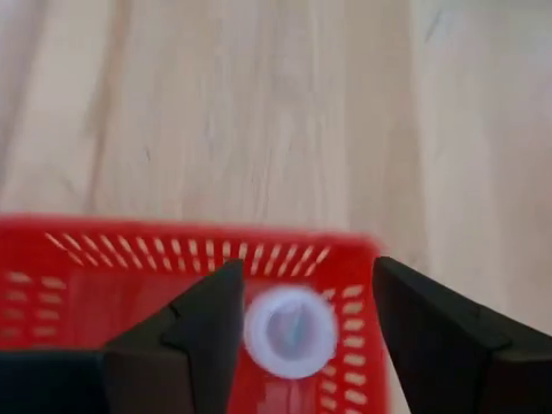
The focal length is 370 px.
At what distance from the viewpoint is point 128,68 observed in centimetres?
22.4

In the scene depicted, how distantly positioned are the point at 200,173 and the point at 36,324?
107 mm

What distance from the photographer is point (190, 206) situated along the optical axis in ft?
0.67

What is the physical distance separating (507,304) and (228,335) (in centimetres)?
19.3

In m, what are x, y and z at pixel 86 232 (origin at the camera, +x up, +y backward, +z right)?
(-0.010, -0.142, -0.073)

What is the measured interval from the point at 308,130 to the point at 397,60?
84mm

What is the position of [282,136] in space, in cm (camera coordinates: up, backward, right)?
(4.2, -22.3, 0.4)

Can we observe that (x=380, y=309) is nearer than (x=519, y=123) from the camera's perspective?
Yes

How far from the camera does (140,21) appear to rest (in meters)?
0.23

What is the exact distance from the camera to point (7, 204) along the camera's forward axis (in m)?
0.19

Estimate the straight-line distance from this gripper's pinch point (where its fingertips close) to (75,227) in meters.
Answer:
0.09

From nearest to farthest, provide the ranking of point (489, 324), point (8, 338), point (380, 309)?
point (489, 324), point (380, 309), point (8, 338)

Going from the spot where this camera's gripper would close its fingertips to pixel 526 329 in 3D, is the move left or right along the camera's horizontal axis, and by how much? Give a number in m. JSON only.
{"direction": "right", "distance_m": 0.034}

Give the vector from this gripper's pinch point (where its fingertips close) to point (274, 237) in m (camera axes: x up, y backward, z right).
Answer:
(0.007, -0.038, -0.010)

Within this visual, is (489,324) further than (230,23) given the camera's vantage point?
No

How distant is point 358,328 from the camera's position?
150 mm

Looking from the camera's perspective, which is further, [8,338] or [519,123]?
[519,123]

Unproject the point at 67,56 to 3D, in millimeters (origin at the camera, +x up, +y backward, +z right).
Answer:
(90, -221, -126)

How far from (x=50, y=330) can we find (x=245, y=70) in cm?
17.8

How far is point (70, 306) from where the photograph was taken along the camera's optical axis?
17.8cm

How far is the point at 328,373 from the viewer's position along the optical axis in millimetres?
170

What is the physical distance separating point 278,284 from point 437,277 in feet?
0.30

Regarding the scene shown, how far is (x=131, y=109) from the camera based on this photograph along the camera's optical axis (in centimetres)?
21.6

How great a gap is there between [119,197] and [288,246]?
0.10 m

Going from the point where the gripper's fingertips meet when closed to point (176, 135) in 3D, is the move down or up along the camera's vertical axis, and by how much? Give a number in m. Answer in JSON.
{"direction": "up", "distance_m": 0.061}

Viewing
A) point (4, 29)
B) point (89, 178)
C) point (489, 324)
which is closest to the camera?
point (489, 324)

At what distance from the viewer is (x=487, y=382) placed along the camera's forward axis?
0.06m
